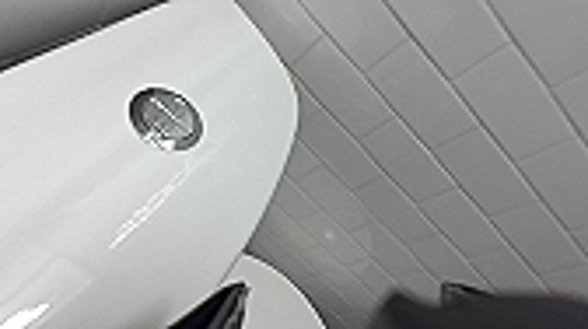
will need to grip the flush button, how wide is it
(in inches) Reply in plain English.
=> The estimated width of the flush button is 2.2 inches.
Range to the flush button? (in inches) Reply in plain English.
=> Along the camera's viewing axis, the flush button is 10.0 inches out.
